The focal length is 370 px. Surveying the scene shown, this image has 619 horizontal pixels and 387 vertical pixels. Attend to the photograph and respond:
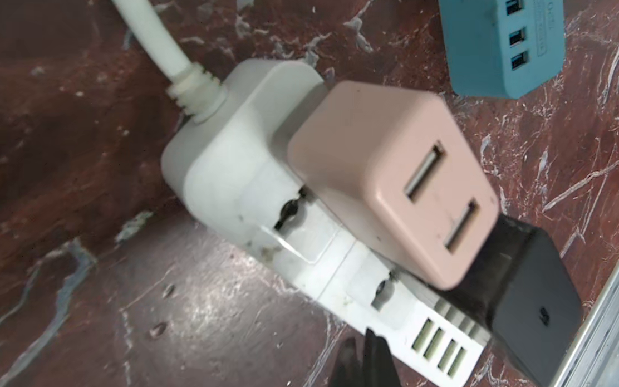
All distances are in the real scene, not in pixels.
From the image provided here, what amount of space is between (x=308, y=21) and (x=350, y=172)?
82 mm

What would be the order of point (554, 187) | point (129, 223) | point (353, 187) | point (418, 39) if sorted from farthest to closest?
point (554, 187), point (418, 39), point (129, 223), point (353, 187)

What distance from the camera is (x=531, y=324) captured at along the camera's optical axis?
96mm

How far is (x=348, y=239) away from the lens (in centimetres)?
12.5

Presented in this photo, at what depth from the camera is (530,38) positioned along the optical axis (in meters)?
0.145

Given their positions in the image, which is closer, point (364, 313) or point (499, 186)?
point (364, 313)

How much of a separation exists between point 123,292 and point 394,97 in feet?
0.336

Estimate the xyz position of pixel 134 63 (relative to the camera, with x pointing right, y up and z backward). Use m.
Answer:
(-0.049, 0.036, -0.112)

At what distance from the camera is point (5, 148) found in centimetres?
10.6

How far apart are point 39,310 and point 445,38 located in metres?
0.173

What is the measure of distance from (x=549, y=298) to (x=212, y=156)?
0.096m

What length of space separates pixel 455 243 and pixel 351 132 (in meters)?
0.034

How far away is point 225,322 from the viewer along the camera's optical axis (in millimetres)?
148

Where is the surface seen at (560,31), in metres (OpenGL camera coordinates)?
(0.118, 0.071, -0.154)

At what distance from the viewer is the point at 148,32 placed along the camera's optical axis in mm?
99

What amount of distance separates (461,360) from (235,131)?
0.472 feet

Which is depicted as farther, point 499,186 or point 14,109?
point 499,186

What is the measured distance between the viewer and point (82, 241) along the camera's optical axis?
0.119 metres

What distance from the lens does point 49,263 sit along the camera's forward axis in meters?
0.117

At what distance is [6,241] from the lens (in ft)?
0.367

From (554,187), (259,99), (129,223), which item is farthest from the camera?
(554,187)

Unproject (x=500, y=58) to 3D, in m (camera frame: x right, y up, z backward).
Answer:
(0.080, 0.052, -0.141)
